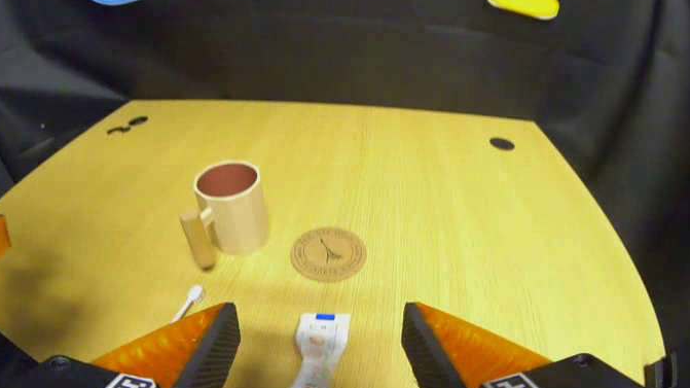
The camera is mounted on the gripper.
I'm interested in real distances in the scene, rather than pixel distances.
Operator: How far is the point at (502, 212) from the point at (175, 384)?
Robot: Around 46.4 cm, point to point.
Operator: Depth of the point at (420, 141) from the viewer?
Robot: The depth is 60.4 cm.
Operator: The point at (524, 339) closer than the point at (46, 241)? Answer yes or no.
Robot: yes
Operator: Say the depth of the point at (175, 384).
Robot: Looks like 7.7 cm.
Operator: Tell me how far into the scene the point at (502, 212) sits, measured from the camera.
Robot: Looks like 44.5 cm.
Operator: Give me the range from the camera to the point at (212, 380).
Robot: 9.8 cm or so.
